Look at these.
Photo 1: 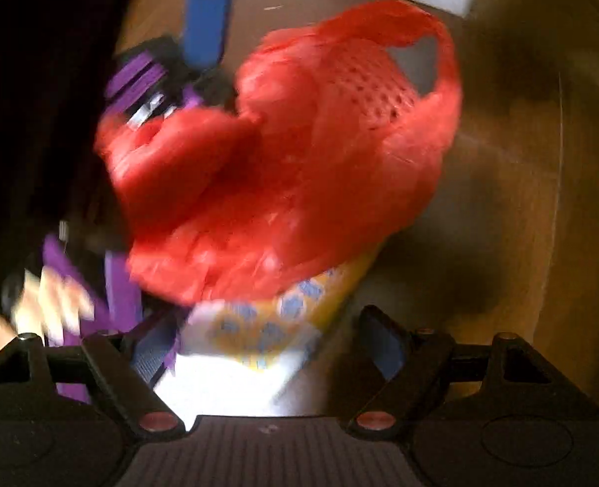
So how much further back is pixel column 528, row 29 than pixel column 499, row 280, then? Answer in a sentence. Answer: It's 2.5 cm deeper.
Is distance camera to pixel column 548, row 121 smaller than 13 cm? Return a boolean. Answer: false
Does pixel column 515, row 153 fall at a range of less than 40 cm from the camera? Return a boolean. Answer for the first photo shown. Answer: true
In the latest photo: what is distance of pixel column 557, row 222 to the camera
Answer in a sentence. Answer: It's 17.1 cm away.
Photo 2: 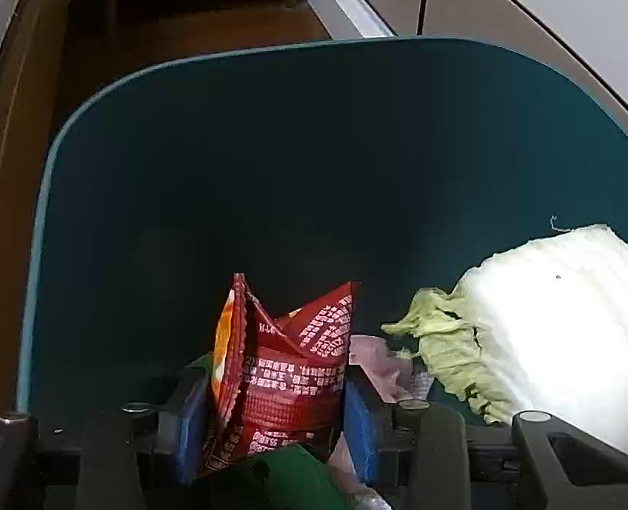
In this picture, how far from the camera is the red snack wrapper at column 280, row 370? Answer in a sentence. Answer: It's about 12.6 cm away.
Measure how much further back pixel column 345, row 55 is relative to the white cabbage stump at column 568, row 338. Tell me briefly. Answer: by 9.9 cm
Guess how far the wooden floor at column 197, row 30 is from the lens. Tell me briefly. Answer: 101.5 cm, roughly.
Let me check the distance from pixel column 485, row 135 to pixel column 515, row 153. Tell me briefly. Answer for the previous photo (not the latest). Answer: ~2.1 cm
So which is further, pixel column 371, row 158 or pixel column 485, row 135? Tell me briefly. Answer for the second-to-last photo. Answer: Pixel column 485, row 135, by depth.
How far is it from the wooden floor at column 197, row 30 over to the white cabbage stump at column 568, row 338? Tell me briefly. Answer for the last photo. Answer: About 104.3 cm.
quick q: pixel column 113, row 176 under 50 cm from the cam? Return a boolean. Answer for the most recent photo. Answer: true
